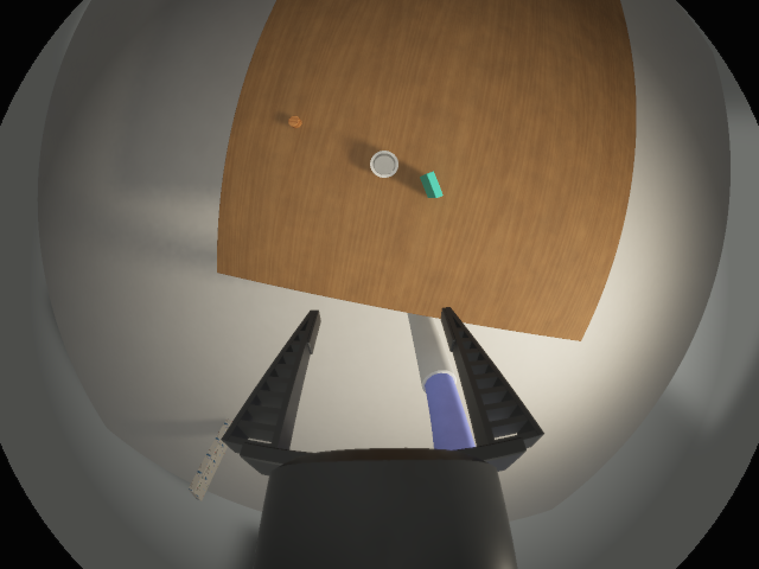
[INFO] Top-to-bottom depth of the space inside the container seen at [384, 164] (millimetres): 18
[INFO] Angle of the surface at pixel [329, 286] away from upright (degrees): 90
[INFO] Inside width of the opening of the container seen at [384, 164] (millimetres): 42
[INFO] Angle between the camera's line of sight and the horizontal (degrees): 70
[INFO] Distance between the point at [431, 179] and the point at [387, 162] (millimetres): 106
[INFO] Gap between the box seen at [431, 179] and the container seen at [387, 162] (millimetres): 45
